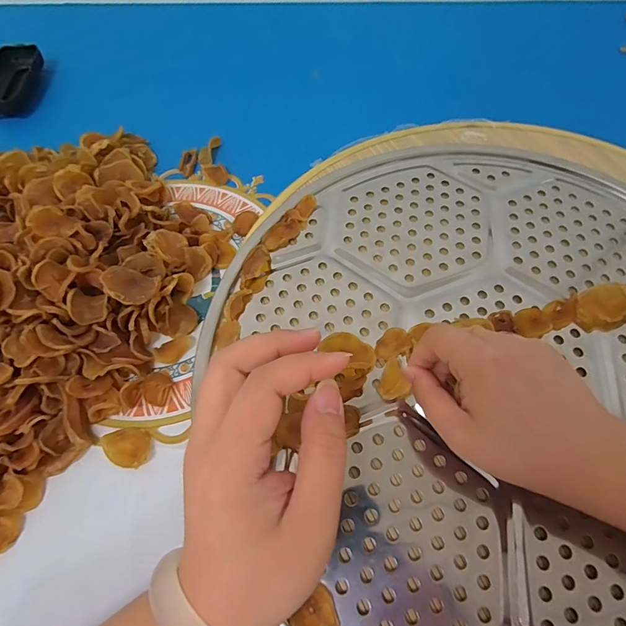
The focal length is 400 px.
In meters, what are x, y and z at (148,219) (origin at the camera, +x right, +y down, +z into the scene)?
(-0.145, -0.082, 0.355)

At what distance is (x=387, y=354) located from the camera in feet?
1.02

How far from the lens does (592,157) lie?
0.41 meters

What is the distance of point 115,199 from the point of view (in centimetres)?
36.2

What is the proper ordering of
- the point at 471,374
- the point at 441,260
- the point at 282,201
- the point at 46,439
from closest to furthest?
the point at 471,374, the point at 46,439, the point at 441,260, the point at 282,201

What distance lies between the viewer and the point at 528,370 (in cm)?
21.6

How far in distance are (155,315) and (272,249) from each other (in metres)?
0.11

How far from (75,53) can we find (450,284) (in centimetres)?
56.2

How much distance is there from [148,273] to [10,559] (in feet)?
0.72

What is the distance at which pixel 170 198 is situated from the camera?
398 millimetres

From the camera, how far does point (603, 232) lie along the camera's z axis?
36.1cm

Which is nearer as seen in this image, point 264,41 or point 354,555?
point 354,555

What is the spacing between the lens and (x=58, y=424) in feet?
0.96

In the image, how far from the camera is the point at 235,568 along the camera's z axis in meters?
0.16

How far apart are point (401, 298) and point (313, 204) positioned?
12.6cm

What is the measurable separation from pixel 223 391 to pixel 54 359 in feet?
0.62

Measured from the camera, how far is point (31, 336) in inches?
11.36

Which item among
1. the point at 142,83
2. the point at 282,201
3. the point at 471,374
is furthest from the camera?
the point at 142,83

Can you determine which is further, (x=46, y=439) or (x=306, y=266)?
(x=306, y=266)

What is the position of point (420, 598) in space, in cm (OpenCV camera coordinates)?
(6.5, 17.2, 24.3)

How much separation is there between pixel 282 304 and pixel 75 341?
15.9 centimetres

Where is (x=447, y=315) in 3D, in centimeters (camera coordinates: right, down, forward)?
(10.8, 0.2, 32.5)

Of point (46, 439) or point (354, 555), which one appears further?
point (46, 439)
